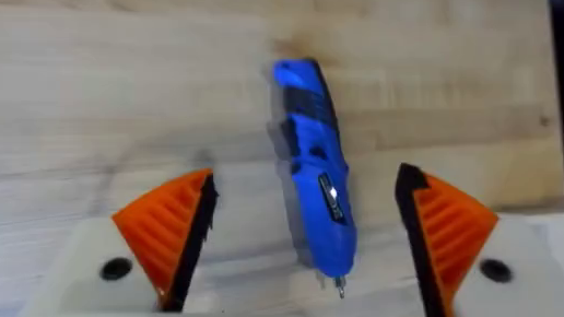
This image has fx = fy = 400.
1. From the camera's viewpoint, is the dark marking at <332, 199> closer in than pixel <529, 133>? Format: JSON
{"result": true}
